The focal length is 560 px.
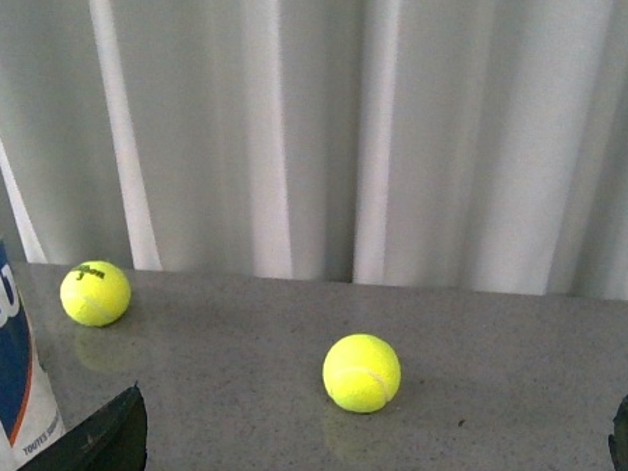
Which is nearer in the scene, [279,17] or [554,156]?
[279,17]

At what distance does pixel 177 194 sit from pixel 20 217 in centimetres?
20.7

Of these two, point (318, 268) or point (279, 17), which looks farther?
point (318, 268)

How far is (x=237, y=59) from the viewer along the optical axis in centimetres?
60.7

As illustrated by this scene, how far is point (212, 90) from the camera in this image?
63.6cm

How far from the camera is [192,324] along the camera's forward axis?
0.615 m

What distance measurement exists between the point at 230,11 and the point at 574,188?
1.370 feet

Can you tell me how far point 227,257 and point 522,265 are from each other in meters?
0.371

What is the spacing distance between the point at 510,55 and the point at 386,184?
179 millimetres

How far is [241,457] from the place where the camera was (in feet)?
1.430

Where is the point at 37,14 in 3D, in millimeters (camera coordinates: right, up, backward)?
(-290, 230, -606)

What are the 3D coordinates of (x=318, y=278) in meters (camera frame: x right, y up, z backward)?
(0.006, -0.056, -0.720)

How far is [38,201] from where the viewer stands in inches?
27.21

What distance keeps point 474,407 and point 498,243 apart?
23.7 cm

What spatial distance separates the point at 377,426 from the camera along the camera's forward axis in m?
0.469

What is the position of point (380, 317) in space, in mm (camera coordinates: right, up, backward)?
(76, -94, -629)

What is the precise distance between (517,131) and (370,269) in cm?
23.1

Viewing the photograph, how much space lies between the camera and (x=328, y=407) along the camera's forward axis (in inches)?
19.32

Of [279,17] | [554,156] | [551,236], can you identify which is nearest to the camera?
[279,17]

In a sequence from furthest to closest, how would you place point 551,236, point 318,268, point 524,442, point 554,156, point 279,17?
1. point 318,268
2. point 551,236
3. point 554,156
4. point 279,17
5. point 524,442

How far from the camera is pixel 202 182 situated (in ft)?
2.252

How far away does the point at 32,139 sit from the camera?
65.6 centimetres

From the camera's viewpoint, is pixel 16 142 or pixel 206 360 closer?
pixel 206 360
